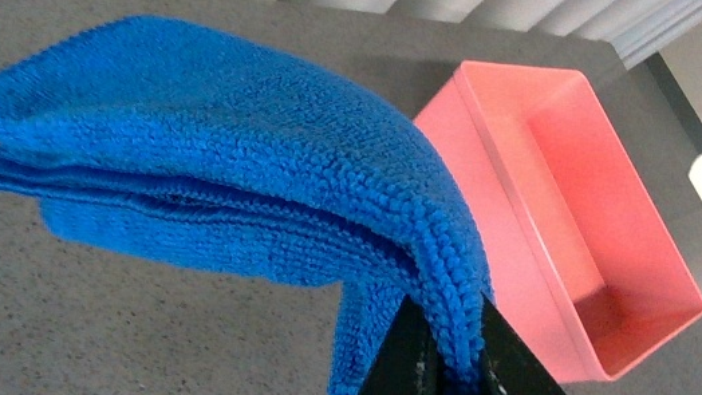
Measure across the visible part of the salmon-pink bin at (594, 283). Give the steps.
True size ~ 33.3 cm
Edges: (472, 62), (634, 366)
Apparent size = sqrt((634 - 472)**2 + (366 - 62)**2) = 344 px
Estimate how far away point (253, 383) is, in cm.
38.1
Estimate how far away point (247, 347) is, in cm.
39.0
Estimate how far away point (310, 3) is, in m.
0.640
